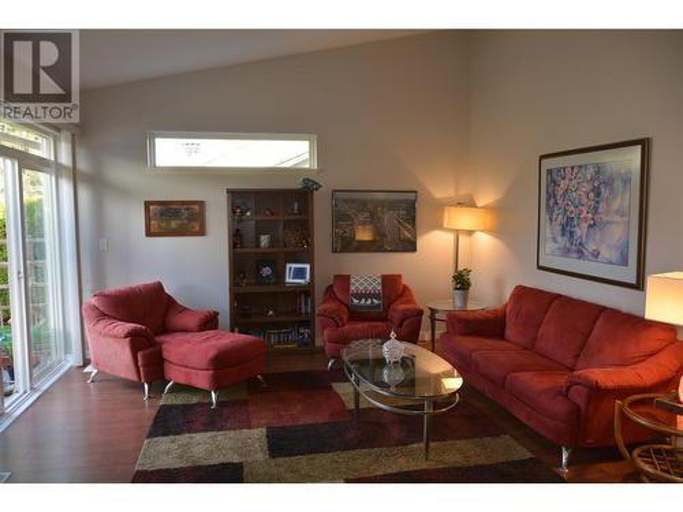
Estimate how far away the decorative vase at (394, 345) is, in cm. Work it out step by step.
Opposite edges: (393, 329), (393, 363)
Real span ≈ 24.3 cm
Span in pixels = 363 - 329 = 34 px
Focal length ≈ 500 px
Distance = focal length × real span / span in pixels = 500 × 24.3 / 34 = 357.4 cm
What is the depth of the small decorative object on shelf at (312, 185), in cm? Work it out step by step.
Opposite edges: (300, 181), (321, 187)
Real span ≈ 22.0 cm
Span in pixels = √((321 - 300)² + (187 - 181)²) = 22 px
Distance = focal length × real span / span in pixels = 500 × 22.0 / 22 = 500.0 cm
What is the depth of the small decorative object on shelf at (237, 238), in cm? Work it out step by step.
Opposite edges: (237, 228), (237, 248)
Real span ≈ 20.6 cm
Span in pixels = 248 - 228 = 20 px
Distance = focal length × real span / span in pixels = 500 × 20.6 / 20 = 515.0 cm
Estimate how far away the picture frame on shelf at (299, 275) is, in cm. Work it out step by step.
Opposite edges: (285, 273), (310, 273)
Real span ≈ 26.8 cm
Span in pixels = 310 - 285 = 25 px
Distance = focal length × real span / span in pixels = 500 × 26.8 / 25 = 536.0 cm
